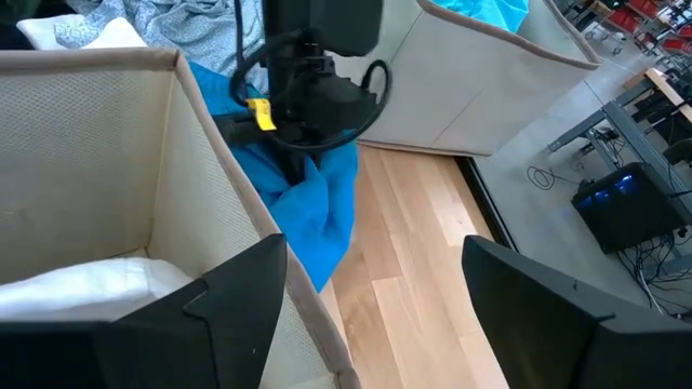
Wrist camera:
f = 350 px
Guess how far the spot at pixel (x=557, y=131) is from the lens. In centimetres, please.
about 368 centimetres
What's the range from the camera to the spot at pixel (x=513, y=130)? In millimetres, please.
about 563 millimetres
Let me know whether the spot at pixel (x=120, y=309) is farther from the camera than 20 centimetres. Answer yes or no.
no
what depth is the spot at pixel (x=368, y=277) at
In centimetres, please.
about 39 centimetres
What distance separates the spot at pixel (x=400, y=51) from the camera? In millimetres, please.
about 386 millimetres
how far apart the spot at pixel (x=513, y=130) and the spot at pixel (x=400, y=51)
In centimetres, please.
about 28 centimetres
